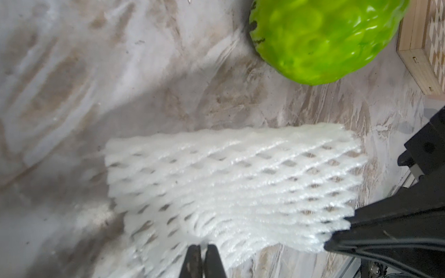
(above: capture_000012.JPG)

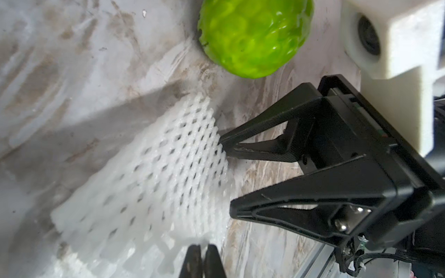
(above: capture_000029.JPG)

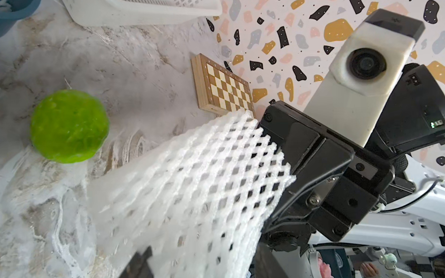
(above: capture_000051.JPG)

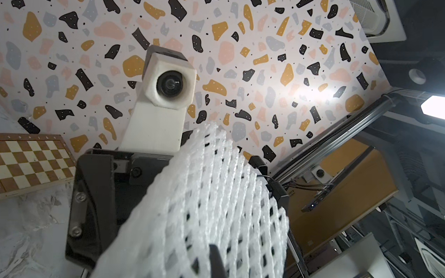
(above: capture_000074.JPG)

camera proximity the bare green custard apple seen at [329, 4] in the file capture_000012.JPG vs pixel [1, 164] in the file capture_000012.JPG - pixel [1, 164] in the file capture_000012.JPG
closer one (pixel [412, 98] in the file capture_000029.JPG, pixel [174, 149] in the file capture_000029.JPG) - pixel [412, 98] in the file capture_000029.JPG
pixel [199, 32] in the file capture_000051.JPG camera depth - 61.1cm
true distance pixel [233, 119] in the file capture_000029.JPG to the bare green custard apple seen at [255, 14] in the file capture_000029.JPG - 8.6cm
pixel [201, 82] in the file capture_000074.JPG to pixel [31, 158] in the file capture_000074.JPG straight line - 44.0cm
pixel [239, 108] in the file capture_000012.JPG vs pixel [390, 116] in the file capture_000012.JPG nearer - pixel [239, 108] in the file capture_000012.JPG
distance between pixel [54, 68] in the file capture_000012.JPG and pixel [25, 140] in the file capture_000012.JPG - 2.6cm
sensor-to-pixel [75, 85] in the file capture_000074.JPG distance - 58.8cm
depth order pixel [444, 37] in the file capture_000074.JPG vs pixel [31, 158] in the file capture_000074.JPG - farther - pixel [444, 37] in the file capture_000074.JPG
